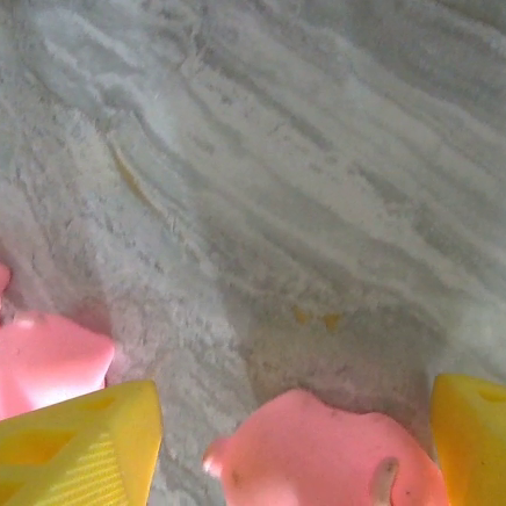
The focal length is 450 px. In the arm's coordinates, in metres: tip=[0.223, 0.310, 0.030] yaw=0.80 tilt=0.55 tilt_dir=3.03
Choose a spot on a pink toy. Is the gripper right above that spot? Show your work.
Pink toy: pixel (303, 453)
Going straight down, the gripper lands at: (314, 379)
Error right in the image: about 0.002 m
Error up in the image: about -0.011 m
Image right, in the arm's axes = (cos(yaw), sin(yaw)) = (cos(0.80), sin(0.80)) = (0.697, 0.717)
Image up, in the arm's axes = (-sin(yaw), cos(yaw)) = (-0.717, 0.697)
Move = error right * image right + error up * image up = 0.002 * (0.697, 0.717) + (-0.011) * (-0.717, 0.697) = (0.009, -0.006) m
Goal = tip + move = (0.223, 0.310) + (0.009, -0.006) = (0.232, 0.304) m
Length of the move = sqrt(0.009^2 + (-0.006)^2) = 0.011 m
Lined up (within 0.02 m)? 0.011 < 0.02, so yes
